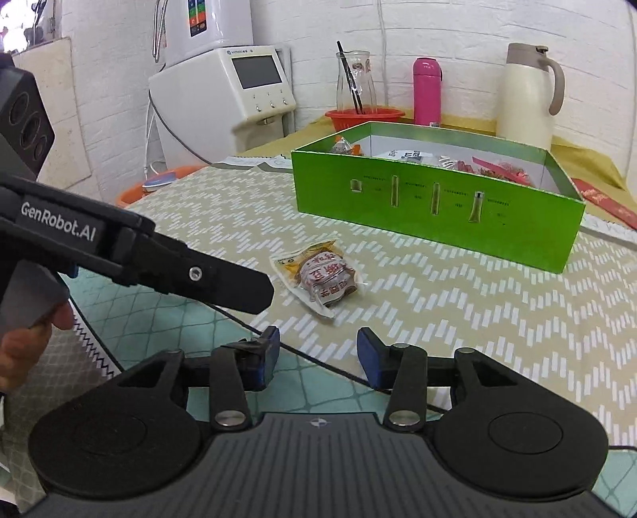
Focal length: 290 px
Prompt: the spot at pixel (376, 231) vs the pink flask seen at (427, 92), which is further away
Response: pink flask seen at (427, 92)

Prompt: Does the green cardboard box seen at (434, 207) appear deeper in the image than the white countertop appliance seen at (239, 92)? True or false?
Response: false

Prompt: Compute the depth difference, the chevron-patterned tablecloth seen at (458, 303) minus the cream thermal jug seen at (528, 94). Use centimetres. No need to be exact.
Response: -21

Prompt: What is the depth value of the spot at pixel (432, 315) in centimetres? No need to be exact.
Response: 18

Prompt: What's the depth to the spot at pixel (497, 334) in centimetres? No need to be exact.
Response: 16

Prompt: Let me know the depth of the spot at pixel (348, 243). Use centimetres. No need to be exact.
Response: 26

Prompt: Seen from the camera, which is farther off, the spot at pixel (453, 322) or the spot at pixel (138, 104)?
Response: spot at pixel (138, 104)

